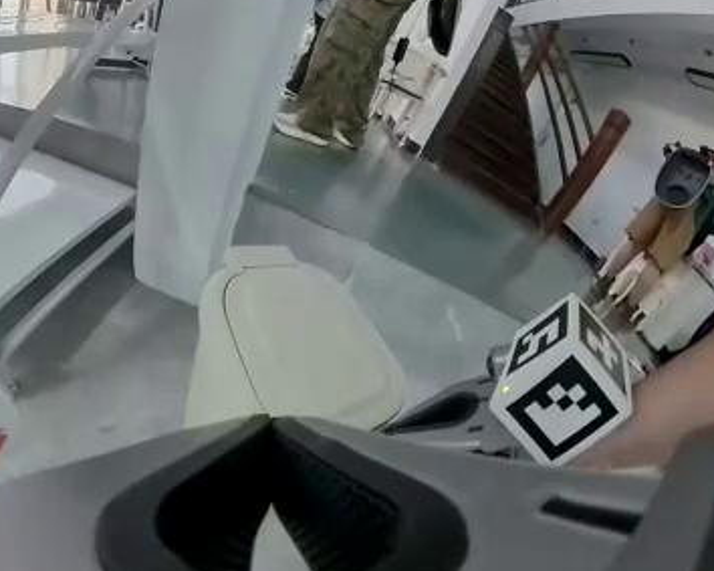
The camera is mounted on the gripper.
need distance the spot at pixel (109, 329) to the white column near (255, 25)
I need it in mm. Somewhere around 727 mm.
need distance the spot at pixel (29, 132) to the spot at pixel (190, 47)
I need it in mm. Somewhere around 305 mm.
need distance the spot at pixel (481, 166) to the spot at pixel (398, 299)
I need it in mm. Somewhere around 2211 mm.
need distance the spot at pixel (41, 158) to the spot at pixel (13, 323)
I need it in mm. Somewhere around 603 mm.
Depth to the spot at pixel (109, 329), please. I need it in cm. The camera is 57.0 cm from the spot at pixel (109, 329).
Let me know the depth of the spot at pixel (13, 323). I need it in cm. Maybe 36.0 cm.
